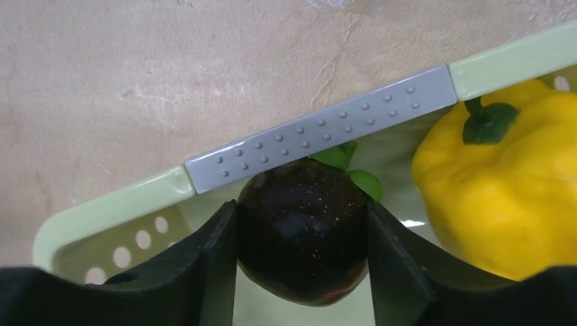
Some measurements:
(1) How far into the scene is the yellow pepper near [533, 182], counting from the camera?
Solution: 105 millimetres.
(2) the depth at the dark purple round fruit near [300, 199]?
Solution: 136 millimetres.
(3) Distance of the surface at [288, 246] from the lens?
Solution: 133 millimetres.
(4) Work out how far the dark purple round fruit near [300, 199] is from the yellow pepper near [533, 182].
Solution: 77 millimetres.
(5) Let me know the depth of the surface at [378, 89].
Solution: 96 millimetres.
